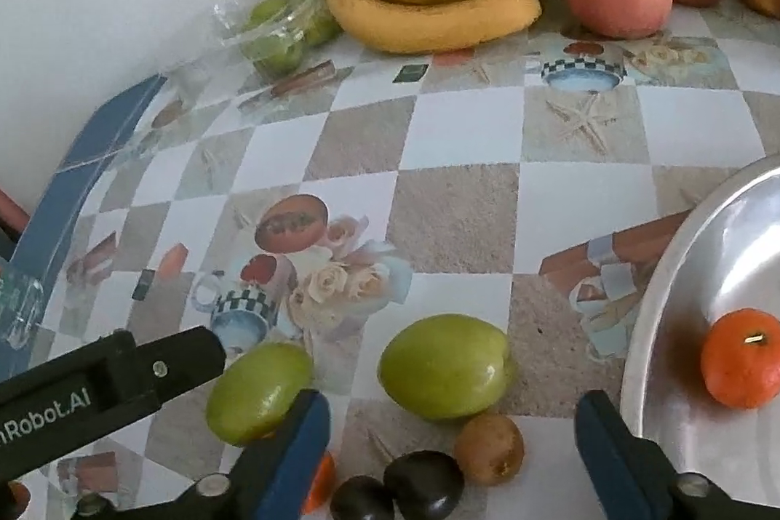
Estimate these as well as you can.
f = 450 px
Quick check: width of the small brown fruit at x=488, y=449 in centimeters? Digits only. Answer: 2.3
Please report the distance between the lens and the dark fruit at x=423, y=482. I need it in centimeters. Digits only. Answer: 14.2
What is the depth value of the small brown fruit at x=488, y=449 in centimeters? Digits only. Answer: 14.0
